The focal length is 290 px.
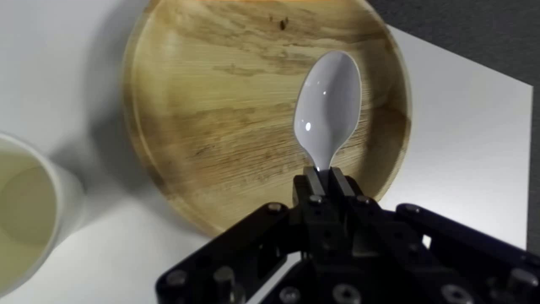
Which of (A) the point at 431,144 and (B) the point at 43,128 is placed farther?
(A) the point at 431,144

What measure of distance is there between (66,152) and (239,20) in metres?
0.180

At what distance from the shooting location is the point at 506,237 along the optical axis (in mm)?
343

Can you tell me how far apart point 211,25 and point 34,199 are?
0.192m

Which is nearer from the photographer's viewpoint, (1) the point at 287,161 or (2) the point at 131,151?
(2) the point at 131,151

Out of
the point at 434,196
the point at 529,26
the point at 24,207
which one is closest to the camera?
the point at 24,207

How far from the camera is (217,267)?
87 millimetres

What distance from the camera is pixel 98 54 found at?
0.228 m

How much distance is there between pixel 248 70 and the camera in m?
0.262

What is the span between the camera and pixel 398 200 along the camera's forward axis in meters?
0.300

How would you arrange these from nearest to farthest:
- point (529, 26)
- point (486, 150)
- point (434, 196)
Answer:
point (434, 196) → point (486, 150) → point (529, 26)

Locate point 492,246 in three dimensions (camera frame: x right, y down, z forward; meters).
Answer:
(0.076, 0.032, 0.097)

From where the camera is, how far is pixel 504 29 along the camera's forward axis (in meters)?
1.554

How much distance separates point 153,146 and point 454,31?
170.1 centimetres

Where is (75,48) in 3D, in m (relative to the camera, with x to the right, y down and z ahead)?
(-0.147, -0.080, 0.223)

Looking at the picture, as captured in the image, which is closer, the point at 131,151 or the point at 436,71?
the point at 131,151

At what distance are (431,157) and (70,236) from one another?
34.8cm

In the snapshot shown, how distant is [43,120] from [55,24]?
75mm

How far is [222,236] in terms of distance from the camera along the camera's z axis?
0.102 meters

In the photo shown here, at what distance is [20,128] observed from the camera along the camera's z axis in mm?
207

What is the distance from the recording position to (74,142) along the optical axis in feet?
0.710

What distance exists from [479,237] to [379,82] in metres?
0.216

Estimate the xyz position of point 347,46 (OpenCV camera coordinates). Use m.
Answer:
(0.084, -0.107, 0.294)
